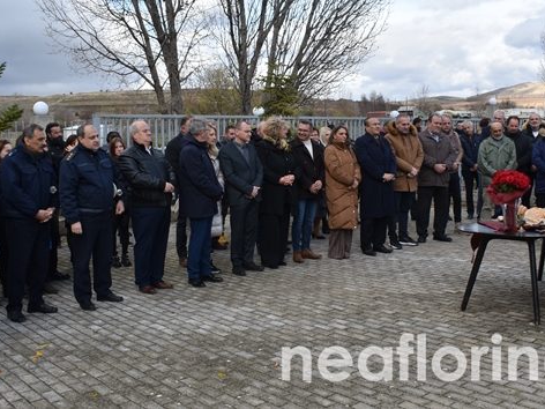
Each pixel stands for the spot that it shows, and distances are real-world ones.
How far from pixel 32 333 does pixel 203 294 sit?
2.02 meters

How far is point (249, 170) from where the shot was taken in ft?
28.5

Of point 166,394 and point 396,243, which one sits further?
point 396,243

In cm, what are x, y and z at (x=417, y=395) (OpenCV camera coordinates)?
(97, 128, 462)

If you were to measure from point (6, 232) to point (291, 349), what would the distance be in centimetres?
317

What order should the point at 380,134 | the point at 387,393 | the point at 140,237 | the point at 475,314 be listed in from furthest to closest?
the point at 380,134 > the point at 140,237 > the point at 475,314 > the point at 387,393

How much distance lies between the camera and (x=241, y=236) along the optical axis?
29.0 ft

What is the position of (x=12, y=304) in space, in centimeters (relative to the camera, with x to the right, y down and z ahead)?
(-257, 98, 682)

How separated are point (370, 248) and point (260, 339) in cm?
435

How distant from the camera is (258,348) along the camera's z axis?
574 centimetres

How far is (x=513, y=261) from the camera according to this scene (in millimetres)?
9231

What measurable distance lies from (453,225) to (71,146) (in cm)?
727

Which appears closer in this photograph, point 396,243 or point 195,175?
point 195,175

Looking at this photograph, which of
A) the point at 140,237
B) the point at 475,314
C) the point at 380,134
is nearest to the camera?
the point at 475,314

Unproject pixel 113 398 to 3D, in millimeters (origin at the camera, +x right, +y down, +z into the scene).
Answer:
(-1085, 1322, 4726)

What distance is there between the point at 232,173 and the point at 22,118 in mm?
4357

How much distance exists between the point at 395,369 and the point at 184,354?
1.72 metres

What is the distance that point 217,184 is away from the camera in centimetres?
821

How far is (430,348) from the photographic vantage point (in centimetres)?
562

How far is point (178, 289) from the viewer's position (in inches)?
317

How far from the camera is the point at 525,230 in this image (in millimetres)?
6542

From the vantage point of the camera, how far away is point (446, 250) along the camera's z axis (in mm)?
10294

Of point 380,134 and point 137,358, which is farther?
point 380,134
